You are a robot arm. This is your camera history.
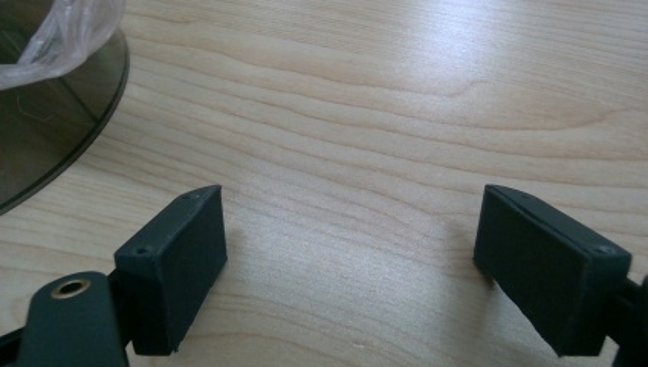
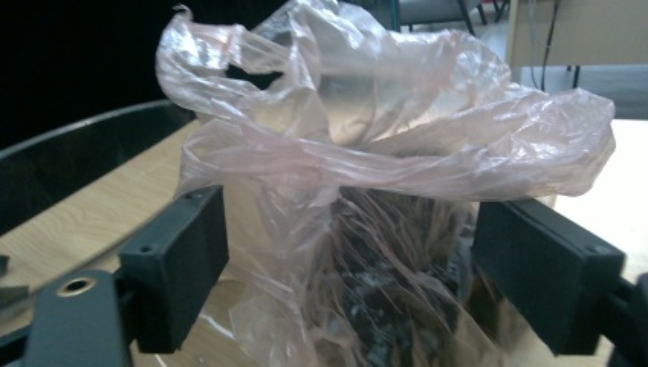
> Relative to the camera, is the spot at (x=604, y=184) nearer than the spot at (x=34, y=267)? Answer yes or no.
yes
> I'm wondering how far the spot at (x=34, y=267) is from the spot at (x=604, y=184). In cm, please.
58.0
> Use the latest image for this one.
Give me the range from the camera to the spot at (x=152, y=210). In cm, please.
40.7
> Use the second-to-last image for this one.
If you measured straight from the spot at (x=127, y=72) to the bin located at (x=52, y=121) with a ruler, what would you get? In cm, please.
3.8
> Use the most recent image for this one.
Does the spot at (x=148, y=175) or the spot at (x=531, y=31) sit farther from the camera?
spot at (x=531, y=31)
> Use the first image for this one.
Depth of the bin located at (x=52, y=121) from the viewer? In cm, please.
11.7
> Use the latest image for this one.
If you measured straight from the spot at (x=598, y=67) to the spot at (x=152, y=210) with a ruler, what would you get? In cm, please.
243.4
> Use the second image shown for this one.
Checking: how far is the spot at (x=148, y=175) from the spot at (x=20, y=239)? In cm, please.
16.7
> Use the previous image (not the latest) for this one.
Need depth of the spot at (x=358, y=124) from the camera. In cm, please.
12.8
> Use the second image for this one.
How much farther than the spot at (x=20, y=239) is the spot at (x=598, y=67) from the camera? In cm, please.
147.8
